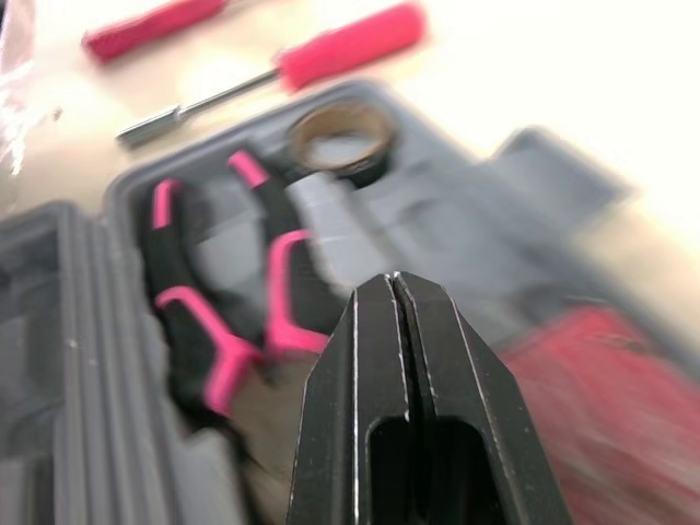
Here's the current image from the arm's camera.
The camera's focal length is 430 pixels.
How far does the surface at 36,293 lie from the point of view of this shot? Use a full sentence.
The camera sees the surface at 36,293 at a depth of 0.151 meters.
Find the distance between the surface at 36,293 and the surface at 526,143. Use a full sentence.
The Euclidean distance from the surface at 36,293 to the surface at 526,143 measures 0.175 meters.
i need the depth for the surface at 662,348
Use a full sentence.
The surface at 662,348 appears at a camera distance of 0.105 meters.
